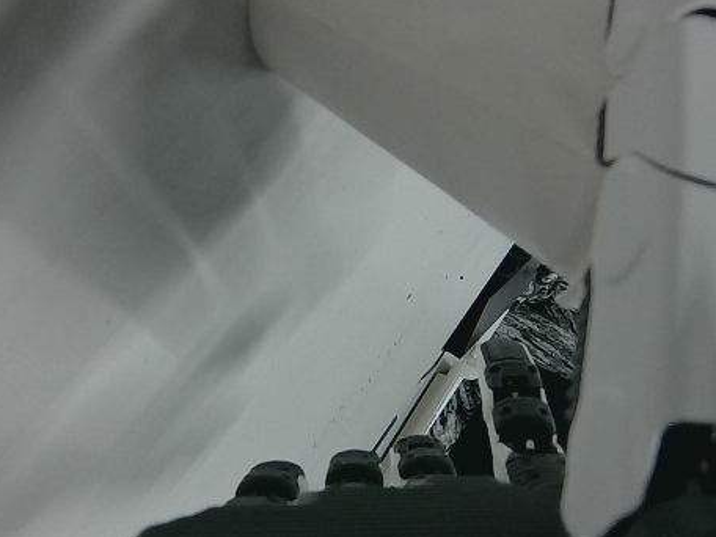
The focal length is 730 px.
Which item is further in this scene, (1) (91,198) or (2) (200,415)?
(2) (200,415)

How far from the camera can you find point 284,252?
266mm

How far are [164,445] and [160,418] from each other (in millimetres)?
17

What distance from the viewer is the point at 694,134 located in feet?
0.266

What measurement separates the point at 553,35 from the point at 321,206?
145 mm

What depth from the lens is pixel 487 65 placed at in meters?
0.145

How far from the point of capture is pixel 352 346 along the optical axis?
39.1 cm

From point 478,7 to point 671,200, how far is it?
3.21 inches

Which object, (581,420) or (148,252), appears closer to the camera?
(581,420)

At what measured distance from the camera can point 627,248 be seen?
81 millimetres

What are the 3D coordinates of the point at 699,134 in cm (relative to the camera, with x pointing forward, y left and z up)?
(8.1, -3.8, 1.5)

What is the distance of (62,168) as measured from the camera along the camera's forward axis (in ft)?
0.517

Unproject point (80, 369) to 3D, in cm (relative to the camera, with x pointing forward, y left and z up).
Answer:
(19.7, 7.5, -2.7)

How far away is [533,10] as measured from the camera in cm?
14.1

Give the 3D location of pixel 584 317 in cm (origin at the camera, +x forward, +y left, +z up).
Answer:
(9.5, -3.0, -0.7)

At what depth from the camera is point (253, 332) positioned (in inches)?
10.91

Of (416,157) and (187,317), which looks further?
(187,317)

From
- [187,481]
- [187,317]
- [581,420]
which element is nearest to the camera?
[581,420]

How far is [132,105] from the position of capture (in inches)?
6.57

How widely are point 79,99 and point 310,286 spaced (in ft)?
0.522

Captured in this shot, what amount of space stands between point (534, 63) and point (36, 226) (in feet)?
0.359

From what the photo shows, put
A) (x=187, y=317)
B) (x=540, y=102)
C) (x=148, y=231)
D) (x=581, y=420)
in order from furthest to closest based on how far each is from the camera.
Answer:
1. (x=187, y=317)
2. (x=148, y=231)
3. (x=540, y=102)
4. (x=581, y=420)
